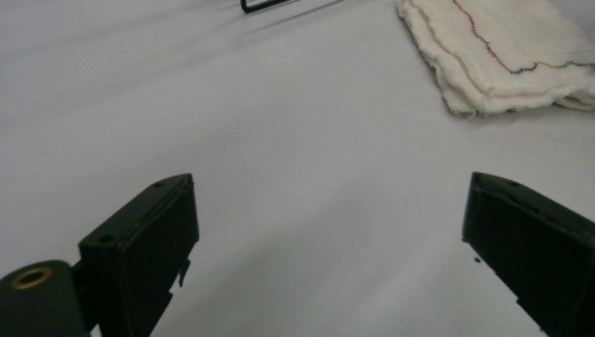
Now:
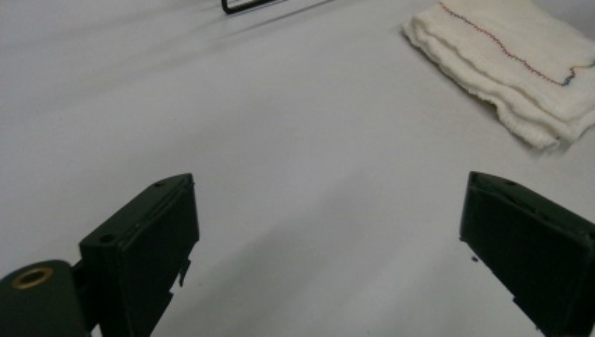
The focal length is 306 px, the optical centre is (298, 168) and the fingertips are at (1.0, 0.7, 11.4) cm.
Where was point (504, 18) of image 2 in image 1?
[504, 9]
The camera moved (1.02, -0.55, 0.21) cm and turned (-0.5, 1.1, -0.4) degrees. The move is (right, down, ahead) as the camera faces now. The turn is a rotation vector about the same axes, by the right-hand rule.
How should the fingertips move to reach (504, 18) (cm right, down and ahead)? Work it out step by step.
Match in image 1: (504, 9)
Lens distortion: small
Without the rotation = (504, 9) rotated by (0.5, -1.1, 0.4) degrees = (498, 9)
Disparity in y = 9 - 18 = -9 px, too small to triangulate
Depth ≈ 24.8 cm
Right of the camera ≈ 17.0 cm
Down from the camera ≈ -12.3 cm
From the fingertips = (right, down, depth) - fingertips = (17.0, -12.3, 24.8) - (1.0, 0.7, 11.4) = (16.0, -13.0, 13.4) cm
If I closed now, would that point be between the fingertips? no
